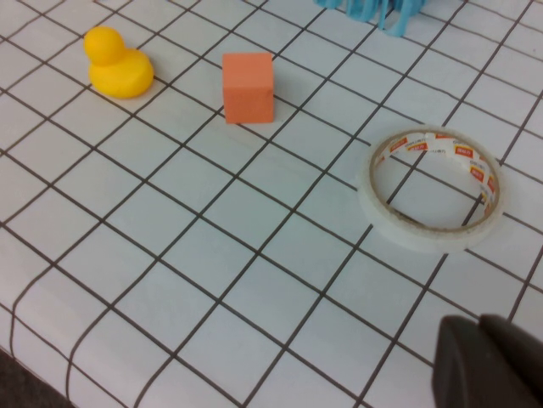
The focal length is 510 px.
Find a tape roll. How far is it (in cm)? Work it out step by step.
Pixel: (404, 231)
Edges: (359, 189), (503, 189)
Size in pixels = 503 - 359 = 144 px
Real size ≈ 9.4 cm
Depth = focal length * real size / size in pixels = 510 * 9.4 / 144 = 33.3 cm
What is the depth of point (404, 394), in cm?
28.9
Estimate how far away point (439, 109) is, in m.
0.41
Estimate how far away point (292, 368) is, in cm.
29.5
